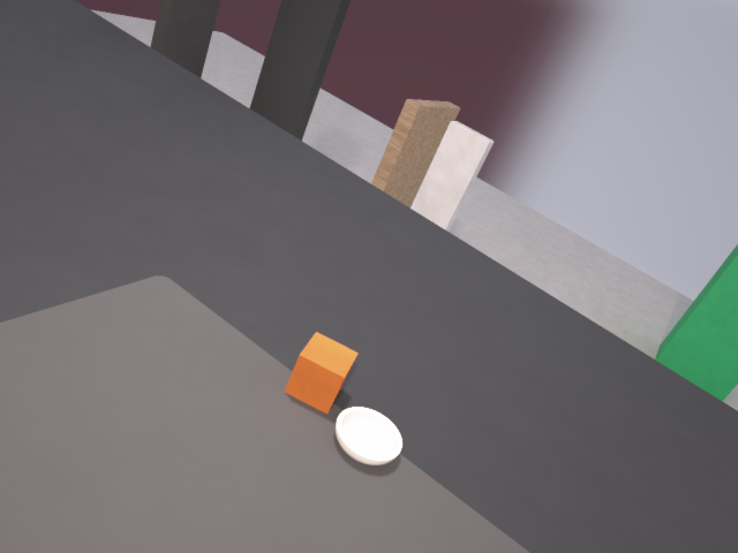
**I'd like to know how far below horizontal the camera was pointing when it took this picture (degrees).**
26

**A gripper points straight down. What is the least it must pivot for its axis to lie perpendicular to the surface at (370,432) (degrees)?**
2

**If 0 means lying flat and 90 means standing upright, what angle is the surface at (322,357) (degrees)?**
0

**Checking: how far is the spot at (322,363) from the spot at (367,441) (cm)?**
7

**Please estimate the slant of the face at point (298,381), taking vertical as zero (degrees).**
0

